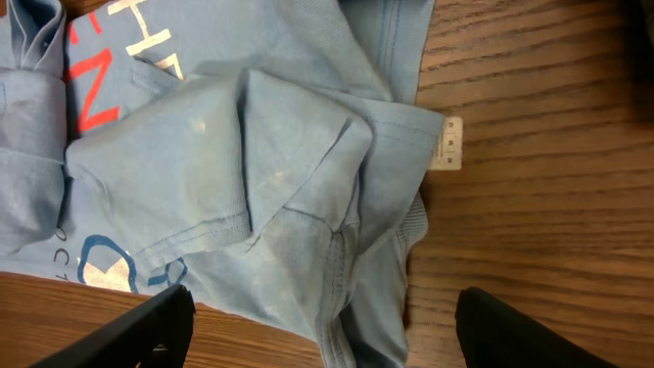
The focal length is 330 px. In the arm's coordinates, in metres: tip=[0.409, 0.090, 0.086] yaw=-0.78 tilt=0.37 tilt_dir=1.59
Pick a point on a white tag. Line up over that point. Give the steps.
White tag: at (448, 152)
Where the gripper would land: (360, 237)
Gap right in the image ≈ 0.038 m
Gap up in the image ≈ 0.037 m
Image right, in the arm's axes = (cos(yaw), sin(yaw)) = (cos(-0.78), sin(-0.78)) = (0.711, -0.703)
Image up, in the arm's axes = (-sin(yaw), cos(yaw)) = (0.703, 0.711)
Move = gap right · image right + gap up · image up = 0.038 · (0.711, -0.703) + 0.037 · (0.703, 0.711) = (0.053, 0.000) m
Target = tip + move = (0.409, 0.090) + (0.053, 0.000) = (0.462, 0.090) m
Length of the move = √(0.053² + 0.000²) = 0.053 m
Lined up to begin with (within 0.02 m)? 0.053 ≥ 0.02, so no
